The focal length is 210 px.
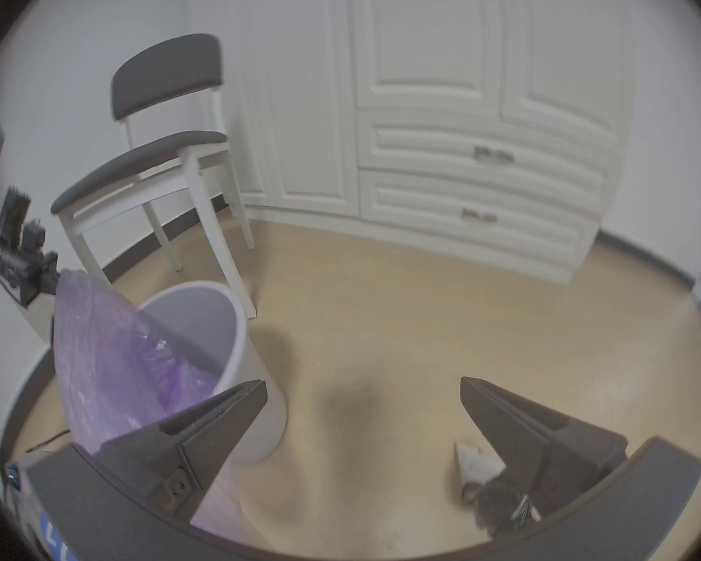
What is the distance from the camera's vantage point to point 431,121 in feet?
1.48

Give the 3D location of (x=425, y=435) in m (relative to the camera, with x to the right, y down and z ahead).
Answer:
(0.128, 0.268, 0.303)

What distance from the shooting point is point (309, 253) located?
2.452ft

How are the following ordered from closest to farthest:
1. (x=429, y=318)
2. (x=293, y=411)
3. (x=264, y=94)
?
1. (x=293, y=411)
2. (x=429, y=318)
3. (x=264, y=94)

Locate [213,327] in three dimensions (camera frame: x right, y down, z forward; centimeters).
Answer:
(-21.0, 7.2, 28.9)

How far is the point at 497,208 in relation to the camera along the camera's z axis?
51.6 centimetres

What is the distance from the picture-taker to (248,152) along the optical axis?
2.487 feet

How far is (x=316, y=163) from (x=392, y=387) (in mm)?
716

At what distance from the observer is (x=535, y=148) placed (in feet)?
1.21

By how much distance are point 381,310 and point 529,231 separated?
1.674 ft

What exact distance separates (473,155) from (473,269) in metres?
0.35

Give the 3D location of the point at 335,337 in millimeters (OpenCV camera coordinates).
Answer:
(-33, 130, 476)

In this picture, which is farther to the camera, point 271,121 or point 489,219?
point 271,121

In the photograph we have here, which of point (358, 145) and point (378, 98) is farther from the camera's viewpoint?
point (358, 145)

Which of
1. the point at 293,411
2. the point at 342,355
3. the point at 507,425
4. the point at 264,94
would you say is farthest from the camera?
the point at 264,94

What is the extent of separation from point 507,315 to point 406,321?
0.931 feet

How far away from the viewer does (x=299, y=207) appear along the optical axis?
2.759 feet

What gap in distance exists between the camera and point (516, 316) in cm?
47.1

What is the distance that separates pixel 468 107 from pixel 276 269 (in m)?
0.73

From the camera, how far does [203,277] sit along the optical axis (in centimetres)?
67.6

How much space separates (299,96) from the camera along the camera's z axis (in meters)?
0.54

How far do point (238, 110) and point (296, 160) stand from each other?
352 mm

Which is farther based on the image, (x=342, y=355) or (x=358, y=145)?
(x=358, y=145)
